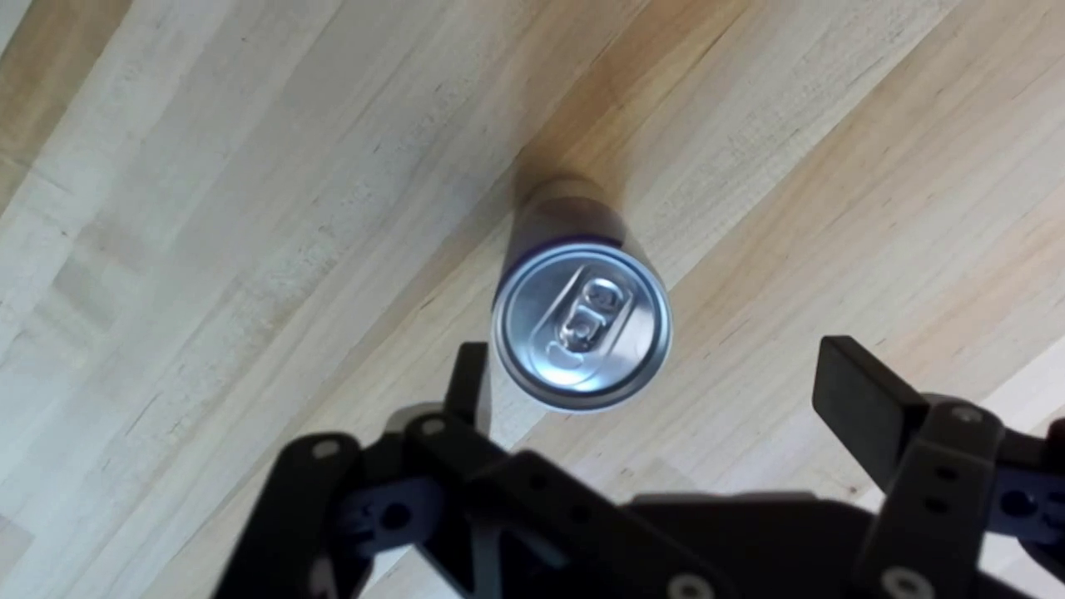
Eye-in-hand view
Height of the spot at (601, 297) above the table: 13 centimeters
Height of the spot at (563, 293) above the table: 13 centimeters
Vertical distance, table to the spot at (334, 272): 0 centimeters
